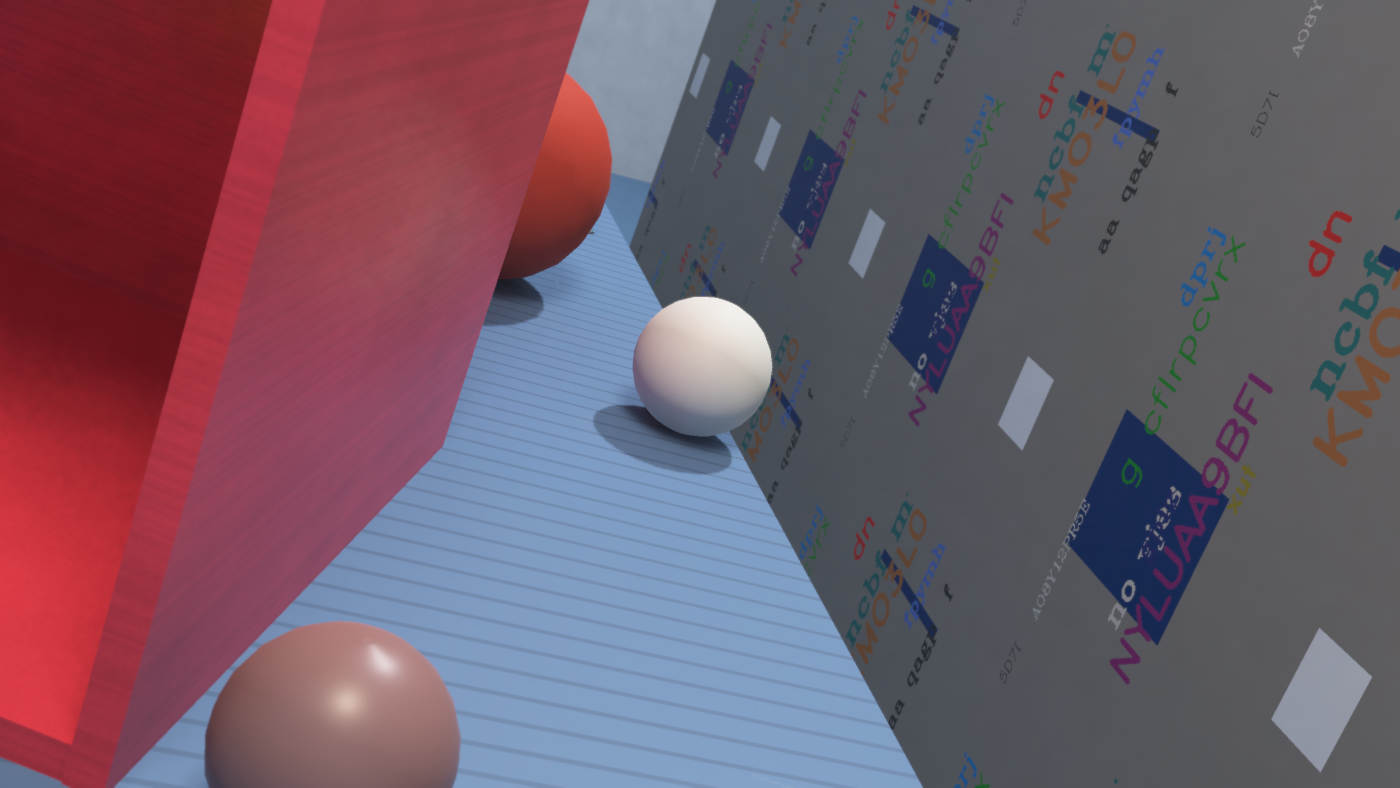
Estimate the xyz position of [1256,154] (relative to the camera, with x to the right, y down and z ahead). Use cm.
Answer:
(26.2, -11.3, 77.7)

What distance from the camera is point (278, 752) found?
0.726ft

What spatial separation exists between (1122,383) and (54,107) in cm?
57.8

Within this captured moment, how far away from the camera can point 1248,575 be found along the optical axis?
0.706 m

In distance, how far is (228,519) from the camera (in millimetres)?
248

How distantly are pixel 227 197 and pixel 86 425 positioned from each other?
0.460 feet

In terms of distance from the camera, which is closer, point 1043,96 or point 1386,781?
point 1386,781

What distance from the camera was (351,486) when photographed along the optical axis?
32.1 centimetres

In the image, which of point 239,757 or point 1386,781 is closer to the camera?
point 239,757

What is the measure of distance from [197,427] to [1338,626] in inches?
21.21

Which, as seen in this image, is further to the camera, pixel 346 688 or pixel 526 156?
pixel 526 156

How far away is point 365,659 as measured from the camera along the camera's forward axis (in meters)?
0.229

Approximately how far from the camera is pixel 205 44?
0.385 m

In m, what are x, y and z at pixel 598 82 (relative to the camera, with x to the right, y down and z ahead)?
(-0.232, -0.712, 3.776)

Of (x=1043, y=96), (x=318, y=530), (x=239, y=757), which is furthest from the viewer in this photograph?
(x=1043, y=96)

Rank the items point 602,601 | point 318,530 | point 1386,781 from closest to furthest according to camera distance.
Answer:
point 318,530 → point 602,601 → point 1386,781

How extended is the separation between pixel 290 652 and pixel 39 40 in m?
0.223

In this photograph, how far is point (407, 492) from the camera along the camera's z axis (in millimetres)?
372

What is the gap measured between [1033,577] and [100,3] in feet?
1.992

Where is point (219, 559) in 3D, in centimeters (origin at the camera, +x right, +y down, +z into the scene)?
(-7.3, 2.5, 25.1)

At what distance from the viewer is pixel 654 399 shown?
0.460m

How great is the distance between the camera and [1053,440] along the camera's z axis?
885 millimetres

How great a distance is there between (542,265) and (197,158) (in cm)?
15.6
